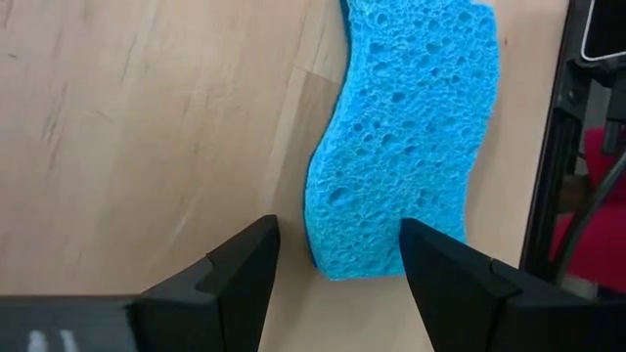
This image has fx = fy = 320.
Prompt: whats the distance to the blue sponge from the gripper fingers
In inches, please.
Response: 1.2 inches

